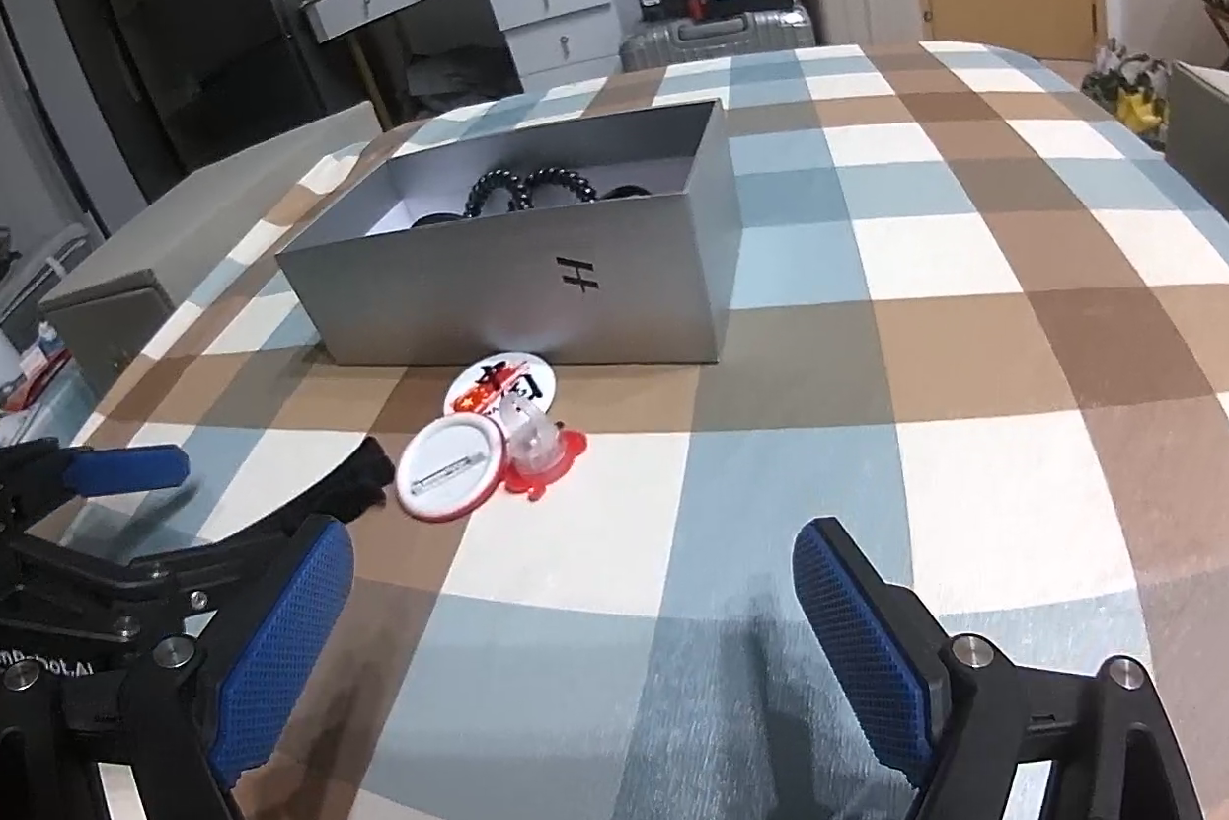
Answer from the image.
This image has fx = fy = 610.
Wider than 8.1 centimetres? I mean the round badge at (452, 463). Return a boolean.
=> false
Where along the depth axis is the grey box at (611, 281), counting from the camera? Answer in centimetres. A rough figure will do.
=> 20 centimetres
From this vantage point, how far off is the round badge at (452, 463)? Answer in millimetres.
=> 195 millimetres
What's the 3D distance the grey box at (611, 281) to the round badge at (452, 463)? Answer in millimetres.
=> 79 millimetres
